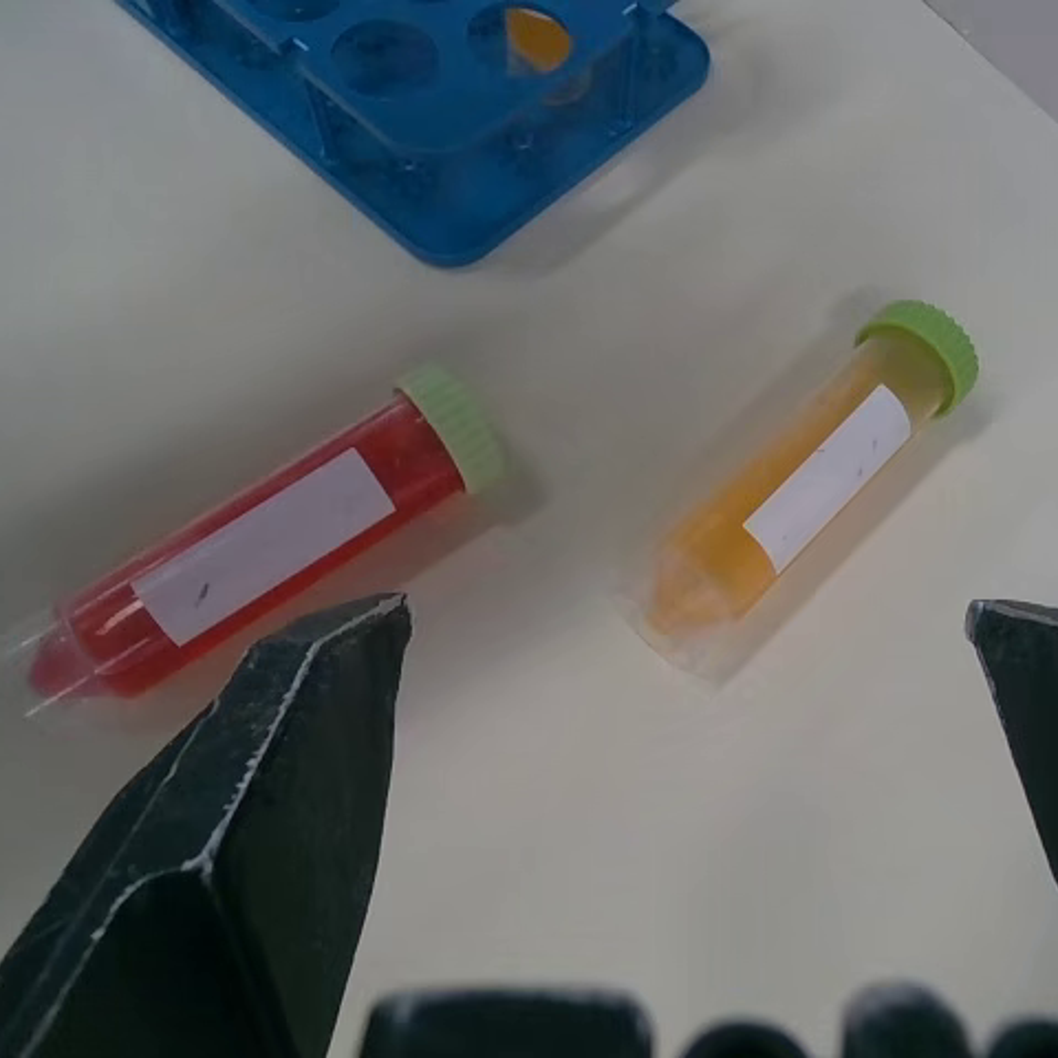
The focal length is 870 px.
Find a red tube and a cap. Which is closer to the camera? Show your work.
Red tube: pixel (206, 583), depth ≈ 19.4 cm
Cap: pixel (441, 397), depth ≈ 22.4 cm
Depths: 19.4 < 22.4
Closer: red tube
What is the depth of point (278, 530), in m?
0.199
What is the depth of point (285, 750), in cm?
6.5
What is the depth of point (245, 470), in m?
0.230
